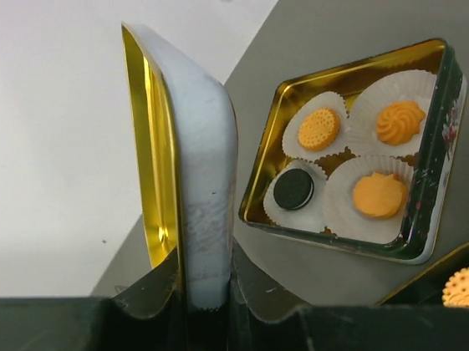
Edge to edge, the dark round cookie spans 46 mm.
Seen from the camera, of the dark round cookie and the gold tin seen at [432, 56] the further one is the dark round cookie.
